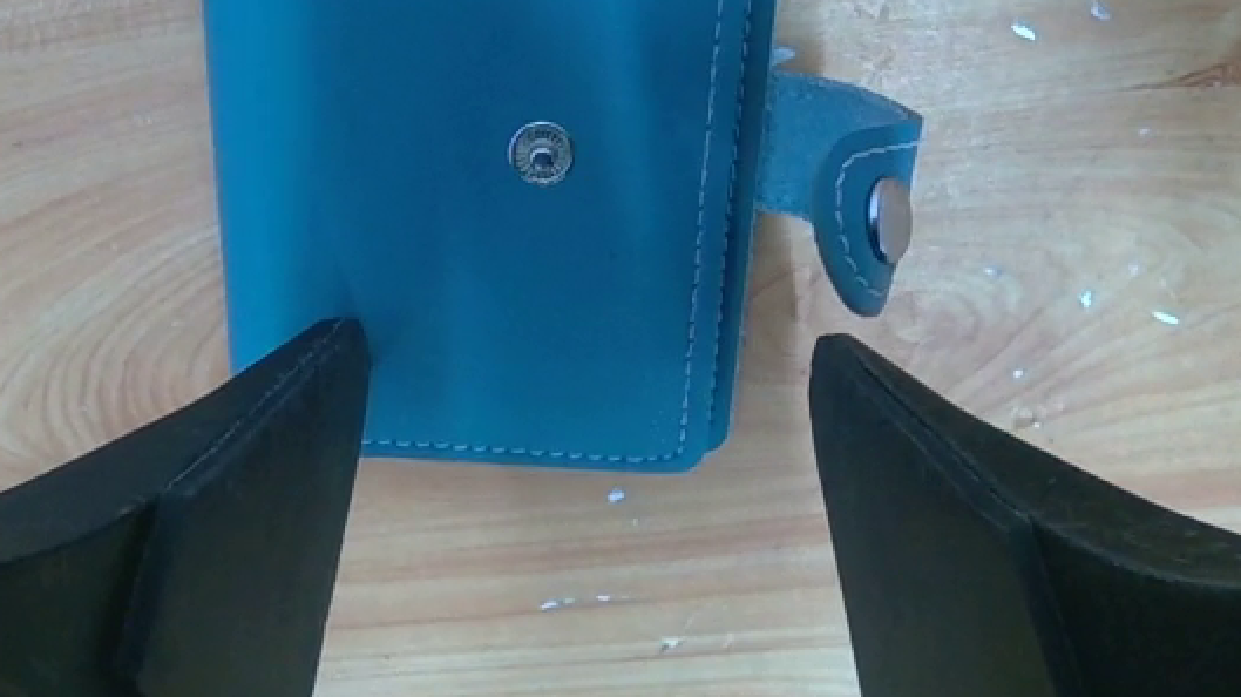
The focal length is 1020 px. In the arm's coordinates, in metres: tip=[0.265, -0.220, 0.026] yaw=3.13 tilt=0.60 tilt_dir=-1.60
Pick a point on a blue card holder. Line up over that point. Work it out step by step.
Blue card holder: pixel (470, 109)
Going straight down, the gripper lands at: (597, 349)
Error right in the image ≈ -0.017 m
Error up in the image ≈ 0.036 m
Image right, in the arm's axes = (cos(yaw), sin(yaw)) = (cos(3.13), sin(3.13)) = (-1.000, 0.012)
Image up, in the arm's axes = (-sin(yaw), cos(yaw)) = (-0.012, -1.000)
Move = error right × image right + error up × image up = -0.017 × (-1.000, 0.012) + 0.036 × (-0.012, -1.000) = (0.017, -0.036) m
Goal = tip + move = (0.265, -0.220) + (0.017, -0.036) = (0.282, -0.256) m
Distance to move = √(0.017² + (-0.036)²) = 0.040 m
Lined up already (within 0.02 m)? 0.040 ≥ 0.02, so no
